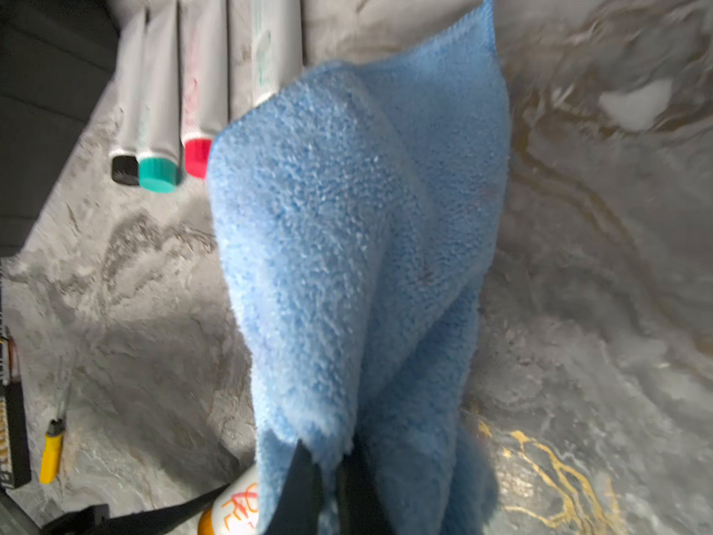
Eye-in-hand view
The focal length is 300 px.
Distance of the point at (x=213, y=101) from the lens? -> Around 21 centimeters.
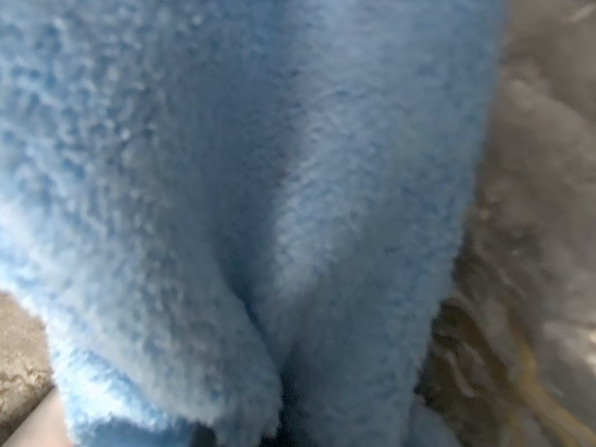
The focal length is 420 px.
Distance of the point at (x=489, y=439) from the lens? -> Around 10 centimeters.
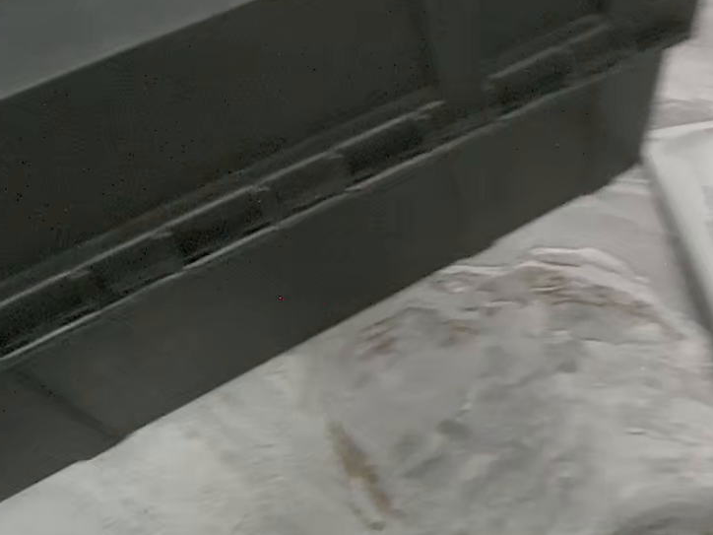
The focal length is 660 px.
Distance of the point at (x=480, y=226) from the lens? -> Around 30 centimeters.
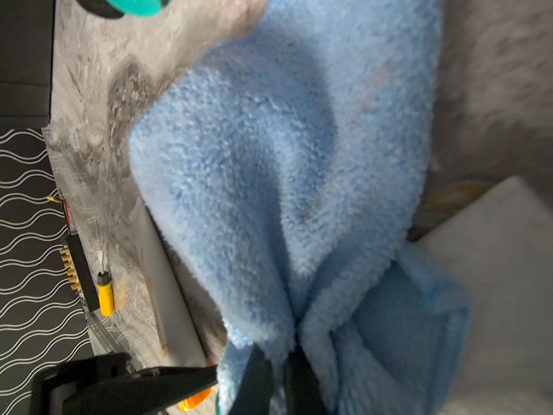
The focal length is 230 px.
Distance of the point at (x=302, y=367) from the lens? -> Around 7 centimeters.
